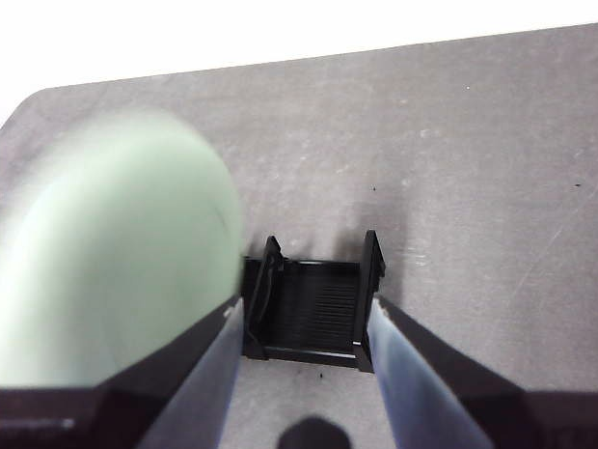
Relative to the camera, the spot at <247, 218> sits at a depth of 59.3 centimeters.
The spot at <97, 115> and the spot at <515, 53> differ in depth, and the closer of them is the spot at <515, 53>.
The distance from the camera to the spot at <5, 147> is 86.4 centimeters.
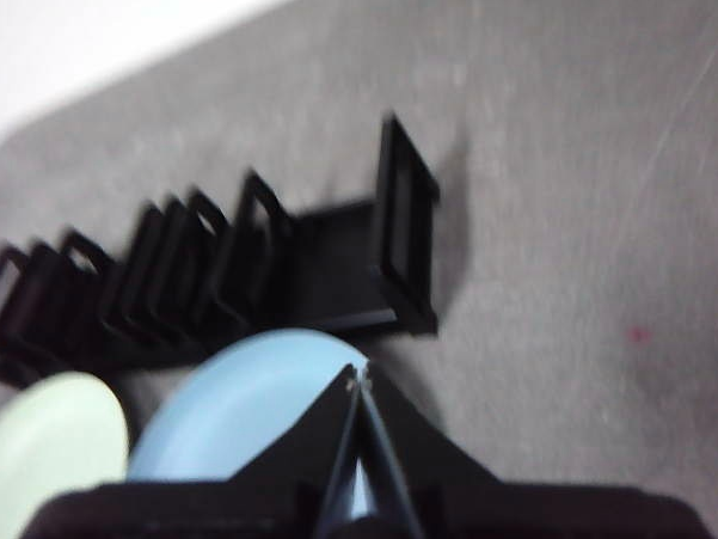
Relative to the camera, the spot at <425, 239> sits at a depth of 35.8 centimeters.
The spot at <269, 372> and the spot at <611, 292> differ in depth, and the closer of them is the spot at <611, 292>.
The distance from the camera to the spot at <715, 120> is 31.4 centimeters.
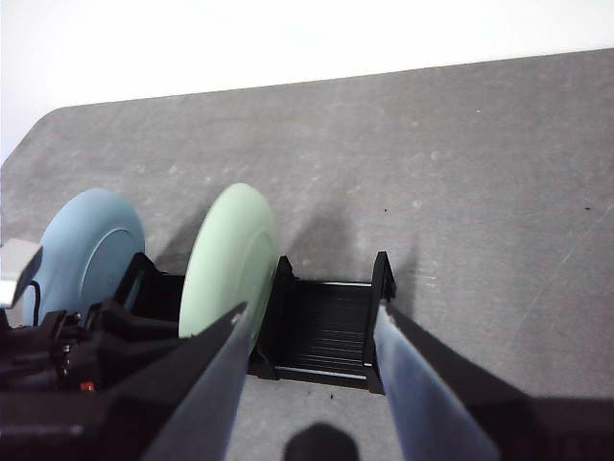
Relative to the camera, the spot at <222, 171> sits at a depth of 69.4 centimeters.
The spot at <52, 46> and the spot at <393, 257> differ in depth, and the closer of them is the spot at <393, 257>.
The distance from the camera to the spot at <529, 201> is 51.3 centimeters.
